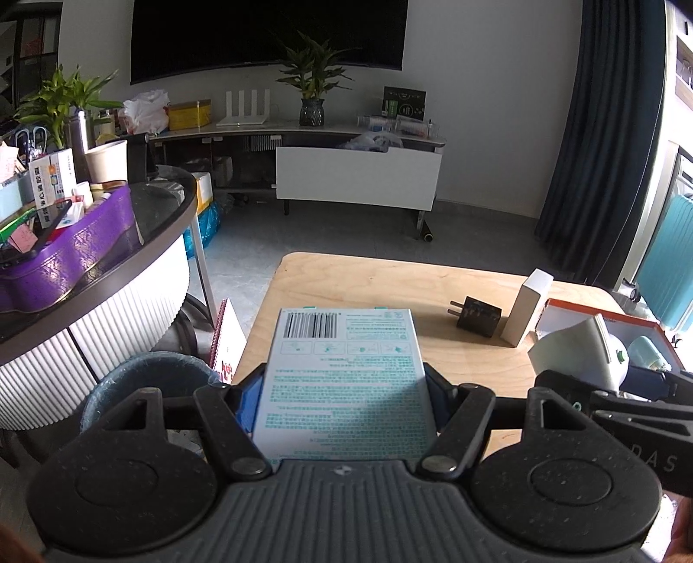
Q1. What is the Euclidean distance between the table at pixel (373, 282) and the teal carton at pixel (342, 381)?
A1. Estimated: 29.4 centimeters.

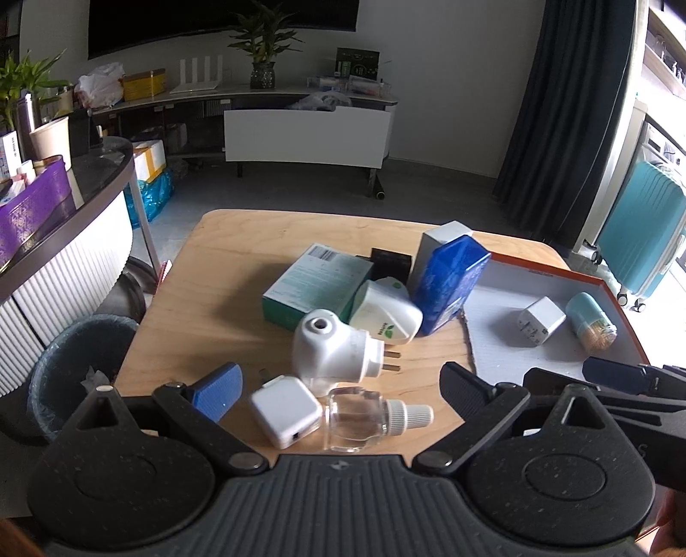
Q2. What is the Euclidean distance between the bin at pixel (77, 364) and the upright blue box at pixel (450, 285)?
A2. Estimated: 54.9 centimeters.

